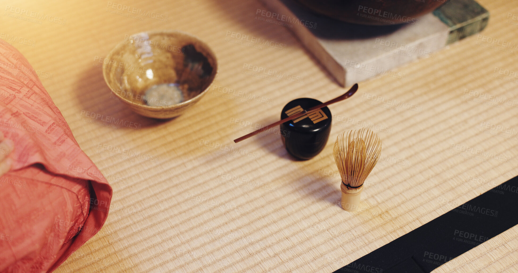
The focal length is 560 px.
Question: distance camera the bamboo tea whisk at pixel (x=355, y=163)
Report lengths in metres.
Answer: Approximately 0.561 m.

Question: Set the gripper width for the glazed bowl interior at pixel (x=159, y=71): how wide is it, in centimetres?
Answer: Approximately 14.4 cm.

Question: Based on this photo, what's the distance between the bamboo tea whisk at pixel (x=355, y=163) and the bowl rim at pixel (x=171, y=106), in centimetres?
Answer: Approximately 21.9 cm.

